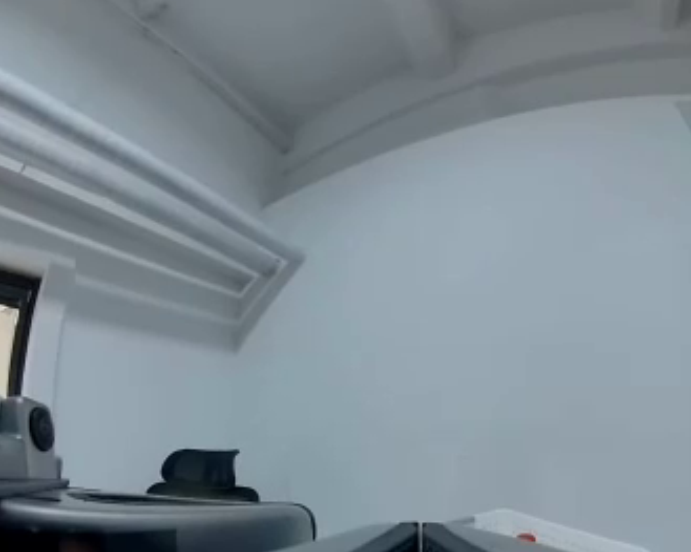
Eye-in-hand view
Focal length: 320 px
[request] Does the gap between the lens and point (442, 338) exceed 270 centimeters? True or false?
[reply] false
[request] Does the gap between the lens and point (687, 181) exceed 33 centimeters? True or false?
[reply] true
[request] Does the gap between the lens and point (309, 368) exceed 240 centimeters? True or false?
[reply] false
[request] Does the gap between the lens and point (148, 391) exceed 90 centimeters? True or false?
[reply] true
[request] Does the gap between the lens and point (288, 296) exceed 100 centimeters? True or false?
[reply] true
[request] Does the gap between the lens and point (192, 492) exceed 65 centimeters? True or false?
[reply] true
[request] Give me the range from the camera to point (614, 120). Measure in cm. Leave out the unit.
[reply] 106.0
